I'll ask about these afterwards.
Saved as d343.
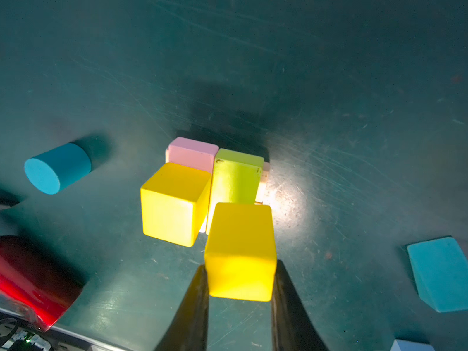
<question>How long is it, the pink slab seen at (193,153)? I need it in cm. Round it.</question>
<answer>3cm.</answer>
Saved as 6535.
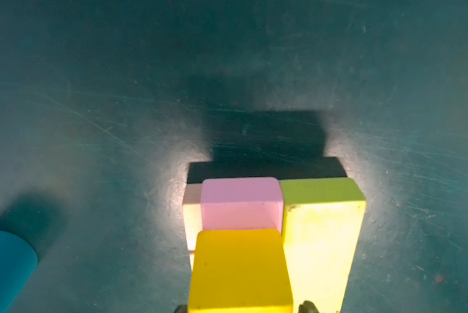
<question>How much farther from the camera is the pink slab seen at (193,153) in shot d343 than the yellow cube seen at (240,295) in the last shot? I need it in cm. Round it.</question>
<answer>4cm.</answer>
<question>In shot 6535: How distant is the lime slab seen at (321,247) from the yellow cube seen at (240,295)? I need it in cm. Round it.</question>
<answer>4cm.</answer>
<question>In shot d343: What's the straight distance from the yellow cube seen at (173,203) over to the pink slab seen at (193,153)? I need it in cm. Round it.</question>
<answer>3cm.</answer>
